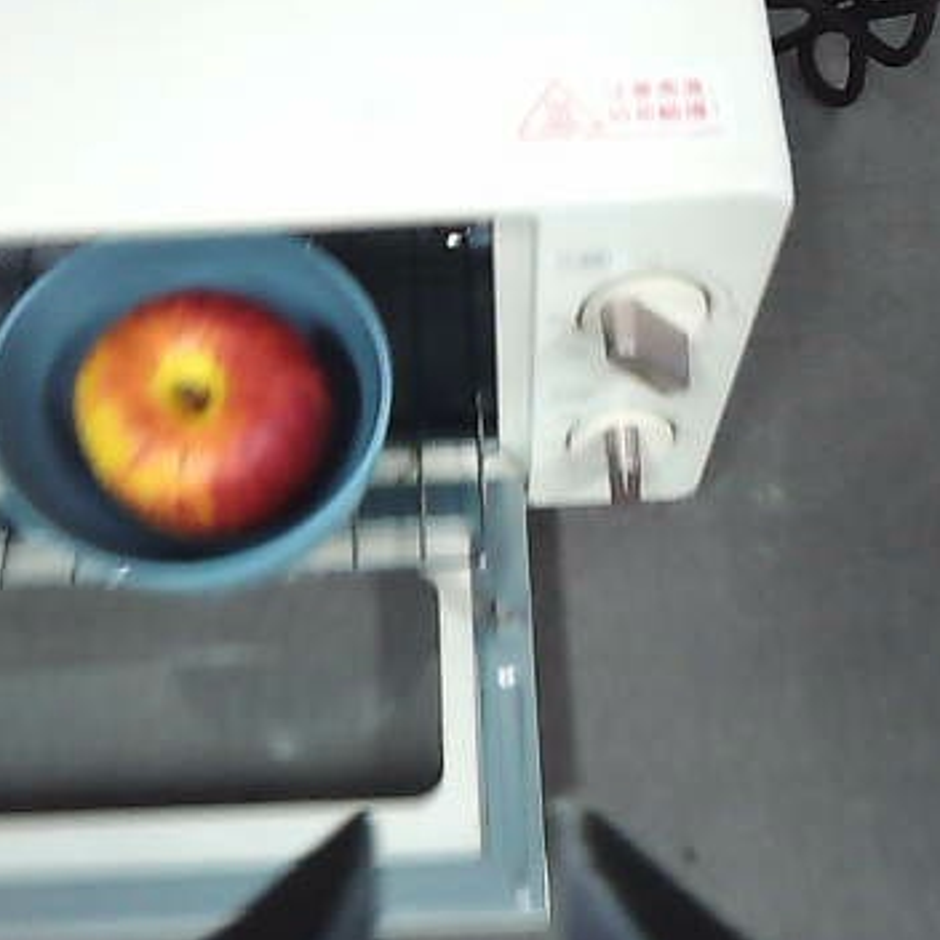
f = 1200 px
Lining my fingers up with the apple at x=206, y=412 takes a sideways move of 7.8 cm left.
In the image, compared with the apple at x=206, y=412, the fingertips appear lower.
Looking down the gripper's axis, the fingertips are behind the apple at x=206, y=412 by 22.7 cm.
